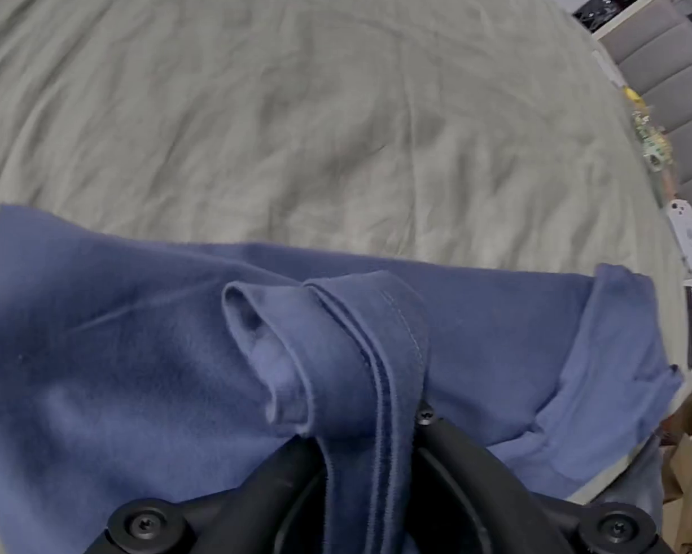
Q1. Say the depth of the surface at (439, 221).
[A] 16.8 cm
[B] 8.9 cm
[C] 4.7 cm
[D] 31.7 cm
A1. A

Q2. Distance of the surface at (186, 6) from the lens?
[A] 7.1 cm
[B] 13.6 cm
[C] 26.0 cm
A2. B

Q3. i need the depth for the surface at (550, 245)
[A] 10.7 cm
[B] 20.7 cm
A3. B

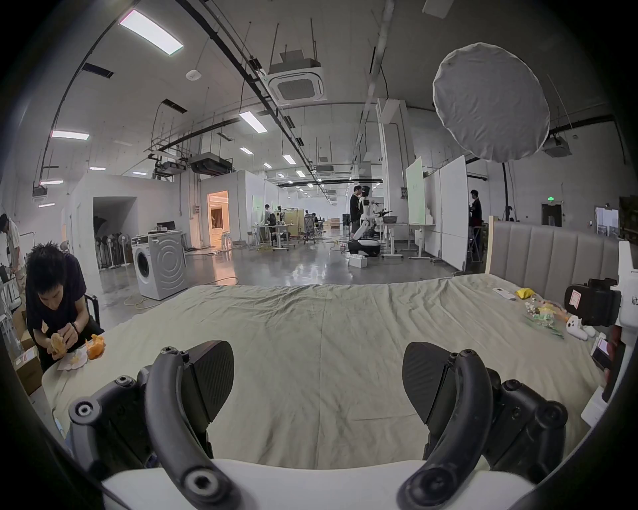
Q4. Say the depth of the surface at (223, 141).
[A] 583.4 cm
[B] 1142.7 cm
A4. A

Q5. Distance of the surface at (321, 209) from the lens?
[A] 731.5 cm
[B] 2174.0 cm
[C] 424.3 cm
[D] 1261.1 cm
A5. A

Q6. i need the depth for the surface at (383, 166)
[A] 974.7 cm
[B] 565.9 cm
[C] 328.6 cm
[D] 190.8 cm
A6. B

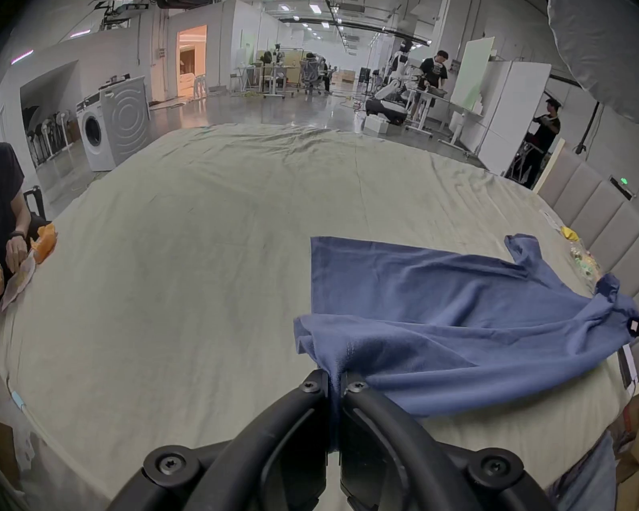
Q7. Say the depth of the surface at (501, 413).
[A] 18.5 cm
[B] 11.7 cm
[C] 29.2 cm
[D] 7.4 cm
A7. A

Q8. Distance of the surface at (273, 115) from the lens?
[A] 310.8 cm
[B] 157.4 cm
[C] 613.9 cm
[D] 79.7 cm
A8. A

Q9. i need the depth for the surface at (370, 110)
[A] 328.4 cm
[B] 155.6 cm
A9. A

